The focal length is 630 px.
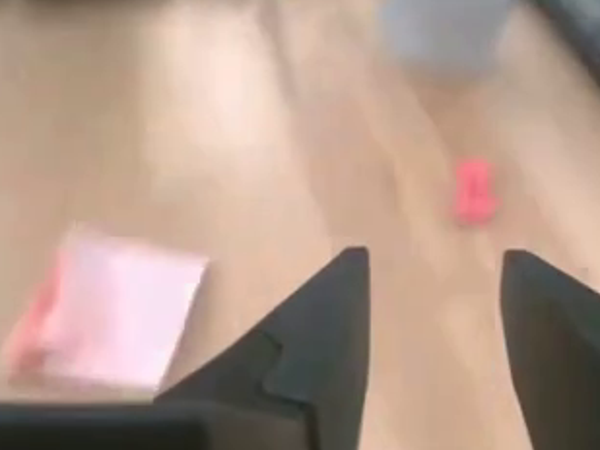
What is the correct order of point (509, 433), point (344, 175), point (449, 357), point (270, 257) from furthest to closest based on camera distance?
point (344, 175)
point (270, 257)
point (449, 357)
point (509, 433)

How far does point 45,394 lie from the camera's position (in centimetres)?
30.6

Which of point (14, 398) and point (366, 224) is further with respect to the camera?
point (366, 224)

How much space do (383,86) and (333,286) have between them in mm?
383

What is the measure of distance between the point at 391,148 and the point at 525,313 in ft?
1.08

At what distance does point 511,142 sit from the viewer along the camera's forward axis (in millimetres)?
420

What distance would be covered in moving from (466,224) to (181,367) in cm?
18.1

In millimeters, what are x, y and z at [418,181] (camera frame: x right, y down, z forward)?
(76, -28, 394)

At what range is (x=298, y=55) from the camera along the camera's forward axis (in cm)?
46.9

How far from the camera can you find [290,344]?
72 mm

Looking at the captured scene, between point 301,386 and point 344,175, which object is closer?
point 301,386

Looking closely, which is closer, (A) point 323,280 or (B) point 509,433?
(A) point 323,280

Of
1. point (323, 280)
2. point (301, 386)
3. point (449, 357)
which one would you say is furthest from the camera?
point (449, 357)

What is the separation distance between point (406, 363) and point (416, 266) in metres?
0.06

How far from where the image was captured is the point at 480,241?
1.204ft

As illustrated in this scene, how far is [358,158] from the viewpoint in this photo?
15.99 inches

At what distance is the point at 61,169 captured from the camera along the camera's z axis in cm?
39.1

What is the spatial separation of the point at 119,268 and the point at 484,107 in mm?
269

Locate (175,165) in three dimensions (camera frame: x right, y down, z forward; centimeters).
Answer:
(-7.5, -3.7, 39.6)

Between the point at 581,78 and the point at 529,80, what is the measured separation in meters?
0.04

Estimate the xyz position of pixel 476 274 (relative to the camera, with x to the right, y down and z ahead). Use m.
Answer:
(0.101, 0.028, 0.352)

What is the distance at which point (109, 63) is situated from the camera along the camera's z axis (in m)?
0.46

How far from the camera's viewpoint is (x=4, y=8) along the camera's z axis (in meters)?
0.49
